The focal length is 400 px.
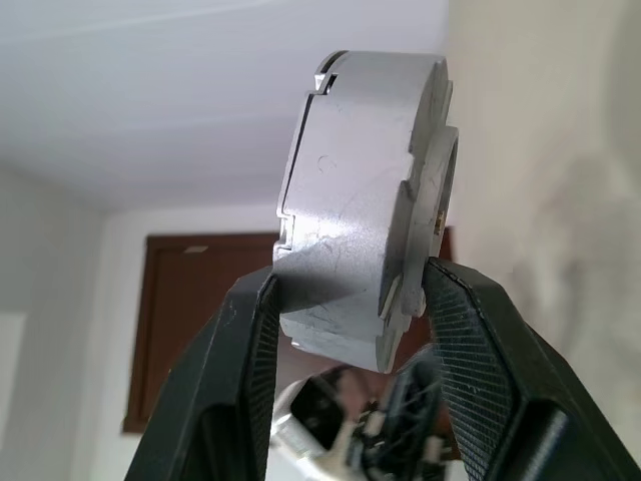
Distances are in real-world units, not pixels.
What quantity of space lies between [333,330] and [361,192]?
3.5cm

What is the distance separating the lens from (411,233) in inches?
3.90

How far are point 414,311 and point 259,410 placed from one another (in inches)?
2.14

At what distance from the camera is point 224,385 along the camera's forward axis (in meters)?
0.06

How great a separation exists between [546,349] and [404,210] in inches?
1.62

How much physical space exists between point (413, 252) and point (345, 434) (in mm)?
194

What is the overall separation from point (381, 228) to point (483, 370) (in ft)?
0.12

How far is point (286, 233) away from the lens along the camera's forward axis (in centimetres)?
9.7

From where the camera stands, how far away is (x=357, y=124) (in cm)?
9.6

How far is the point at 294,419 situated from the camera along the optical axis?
256mm

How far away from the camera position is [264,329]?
76 millimetres

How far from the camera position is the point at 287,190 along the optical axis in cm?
9.8

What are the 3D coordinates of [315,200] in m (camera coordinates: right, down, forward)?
(0.000, -0.009, 0.094)

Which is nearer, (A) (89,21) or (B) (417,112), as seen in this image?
(B) (417,112)

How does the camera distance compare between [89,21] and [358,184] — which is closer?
[358,184]

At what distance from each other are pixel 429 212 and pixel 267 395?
58 mm

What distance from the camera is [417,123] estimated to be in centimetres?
9.4

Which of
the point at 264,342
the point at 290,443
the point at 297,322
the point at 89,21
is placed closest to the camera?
the point at 264,342

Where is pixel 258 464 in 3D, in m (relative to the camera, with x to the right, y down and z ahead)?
(-0.010, 0.039, 0.068)

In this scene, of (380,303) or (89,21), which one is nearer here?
(380,303)

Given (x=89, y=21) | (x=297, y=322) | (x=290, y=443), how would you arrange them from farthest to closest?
(x=89, y=21), (x=290, y=443), (x=297, y=322)

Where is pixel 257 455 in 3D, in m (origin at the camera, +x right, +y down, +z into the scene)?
(-0.010, 0.037, 0.067)

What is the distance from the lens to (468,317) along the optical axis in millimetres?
75
